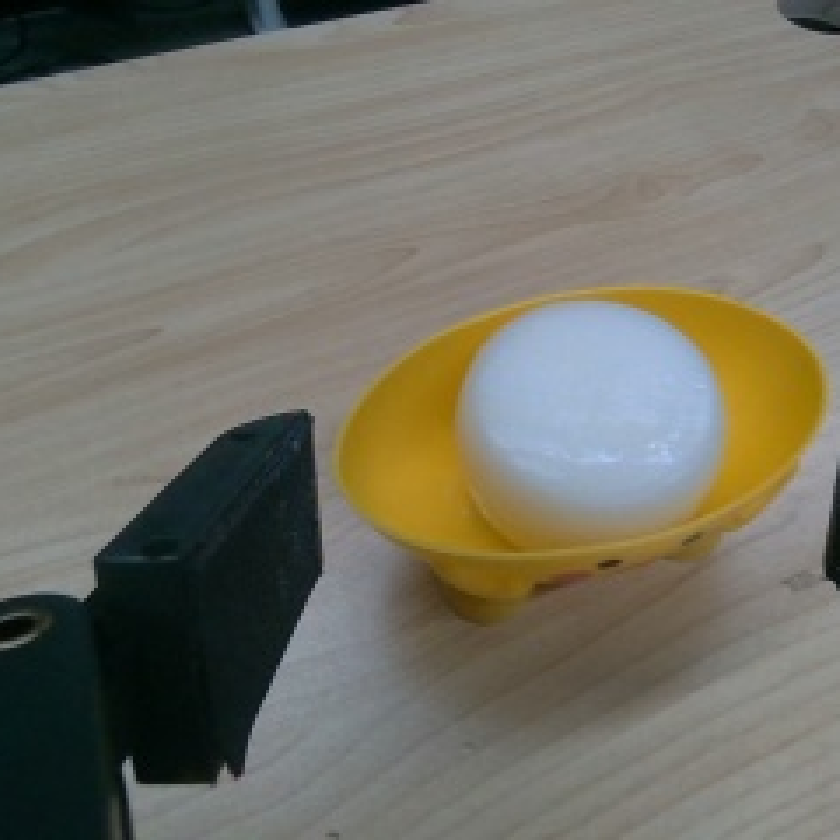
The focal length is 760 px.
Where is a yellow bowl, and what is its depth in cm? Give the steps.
Pixel: (400, 470)
Edges: (358, 508), (819, 365)
Apparent span = √((819 - 358)² + (508 - 365)²) = 483 px
Physical span ≈ 12.5 cm
Depth = focal length × physical span / apparent span = 760 × 12.5 / 483 = 19.7 cm
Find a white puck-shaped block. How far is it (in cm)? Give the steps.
Pixel: (589, 397)
Edges: (460, 425), (722, 425)
Apparent span = 722 - 460 = 262 px
Physical span ≈ 6.2 cm
Depth = focal length × physical span / apparent span = 760 × 6.2 / 262 = 18.0 cm
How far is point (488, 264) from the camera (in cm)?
29.4
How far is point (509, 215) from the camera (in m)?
0.311
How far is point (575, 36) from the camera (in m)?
0.389
